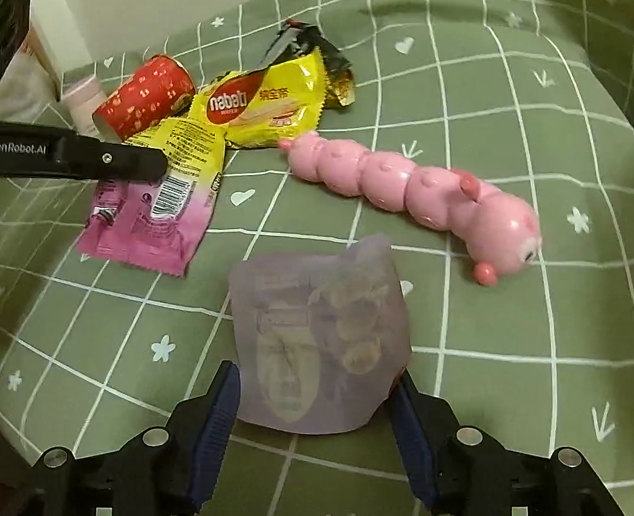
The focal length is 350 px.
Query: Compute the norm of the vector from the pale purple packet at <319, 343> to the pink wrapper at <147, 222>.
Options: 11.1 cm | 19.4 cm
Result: 11.1 cm
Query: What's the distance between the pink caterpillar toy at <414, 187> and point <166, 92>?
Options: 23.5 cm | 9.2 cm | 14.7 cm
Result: 23.5 cm
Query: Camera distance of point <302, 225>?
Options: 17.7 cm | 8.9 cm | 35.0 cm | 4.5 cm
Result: 17.7 cm
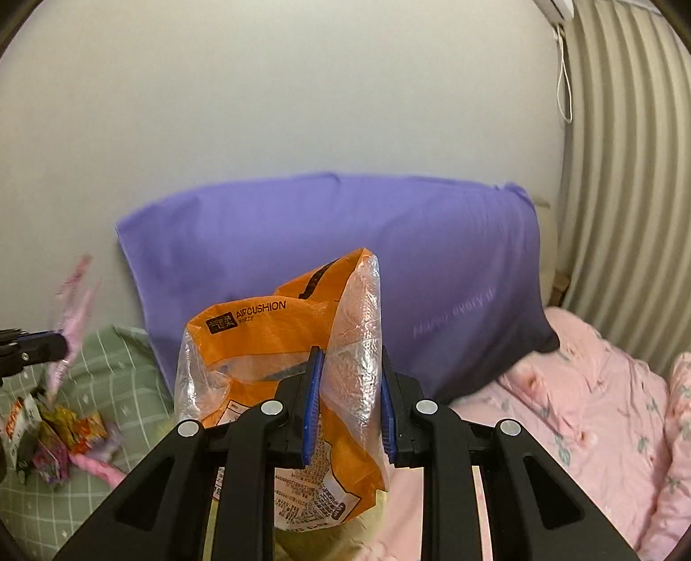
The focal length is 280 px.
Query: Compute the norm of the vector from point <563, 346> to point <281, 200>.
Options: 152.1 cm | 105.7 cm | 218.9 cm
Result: 105.7 cm
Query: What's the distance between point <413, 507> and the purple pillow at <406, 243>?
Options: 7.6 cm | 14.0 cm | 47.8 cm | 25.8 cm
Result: 47.8 cm
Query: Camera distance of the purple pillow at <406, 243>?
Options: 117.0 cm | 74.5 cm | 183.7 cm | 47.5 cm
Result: 47.5 cm
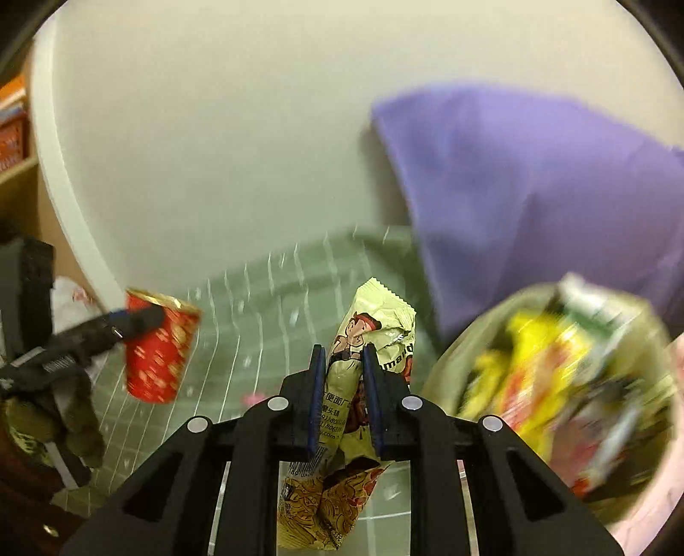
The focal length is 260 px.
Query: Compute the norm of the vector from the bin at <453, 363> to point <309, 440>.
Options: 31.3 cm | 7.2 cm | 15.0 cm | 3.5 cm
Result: 15.0 cm
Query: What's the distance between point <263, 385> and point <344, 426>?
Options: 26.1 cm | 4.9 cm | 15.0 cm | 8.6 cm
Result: 26.1 cm
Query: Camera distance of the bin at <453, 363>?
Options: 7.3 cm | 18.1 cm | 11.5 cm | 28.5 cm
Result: 18.1 cm
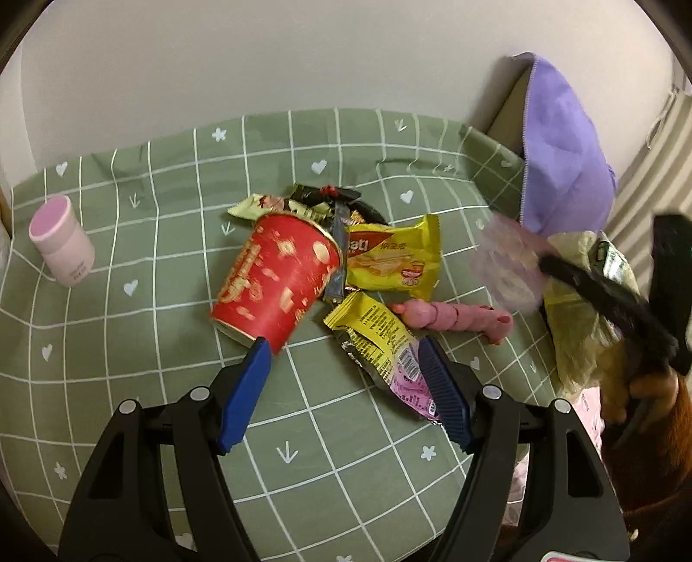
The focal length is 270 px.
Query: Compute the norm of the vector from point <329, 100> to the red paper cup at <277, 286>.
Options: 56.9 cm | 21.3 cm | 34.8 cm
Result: 21.3 cm
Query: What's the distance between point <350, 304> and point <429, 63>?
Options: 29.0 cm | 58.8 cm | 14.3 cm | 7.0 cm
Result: 29.0 cm
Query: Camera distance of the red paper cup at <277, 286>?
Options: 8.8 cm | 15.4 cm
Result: 15.4 cm
